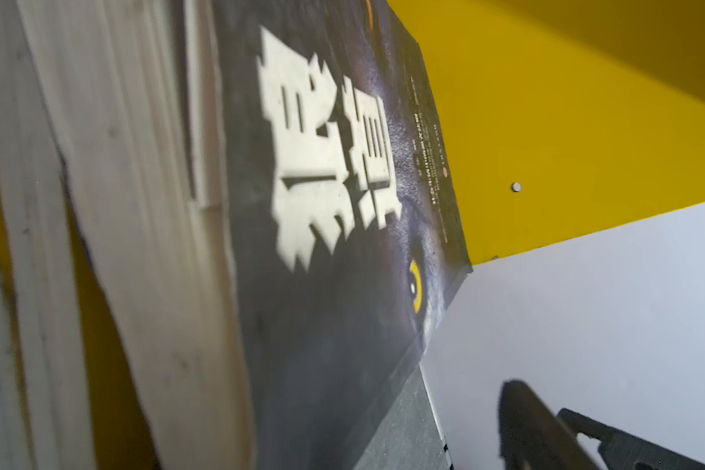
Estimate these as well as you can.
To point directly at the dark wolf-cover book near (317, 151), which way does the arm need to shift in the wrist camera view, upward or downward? up
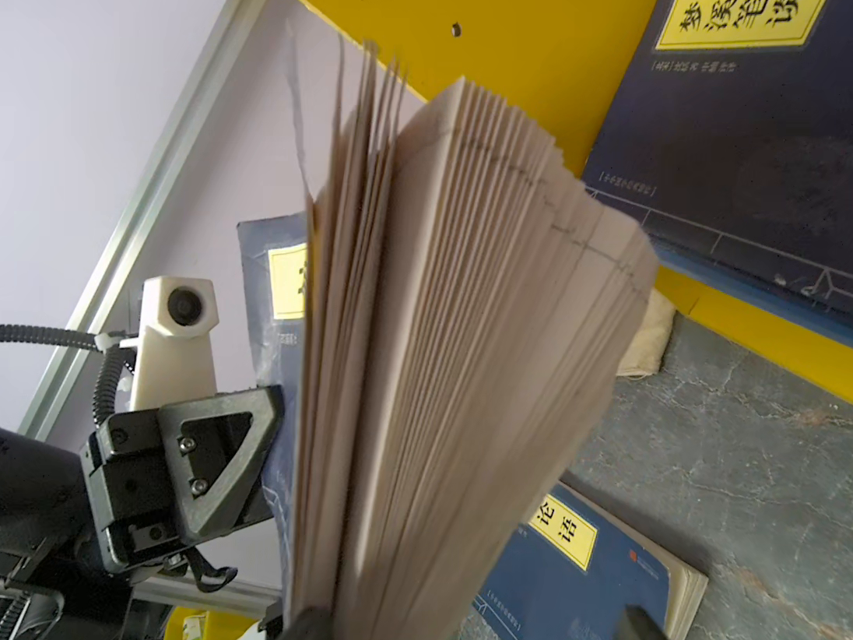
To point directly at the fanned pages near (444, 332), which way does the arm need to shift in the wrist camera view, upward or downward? up
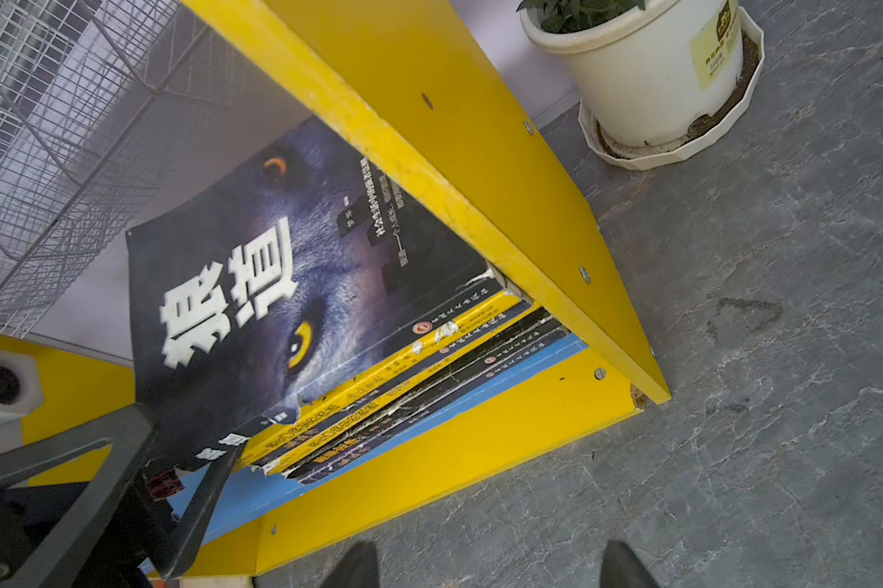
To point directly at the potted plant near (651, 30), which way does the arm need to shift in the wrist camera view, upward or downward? up
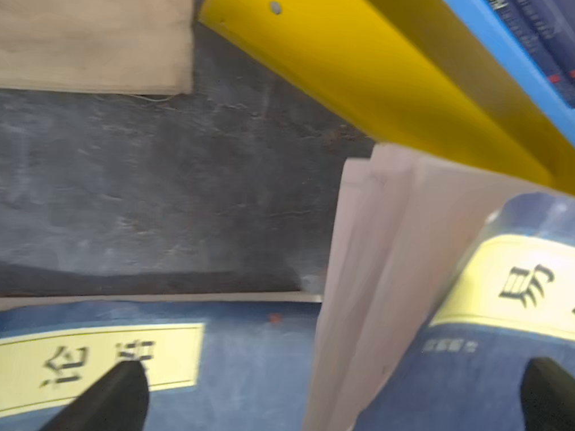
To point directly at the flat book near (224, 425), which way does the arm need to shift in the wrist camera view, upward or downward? down
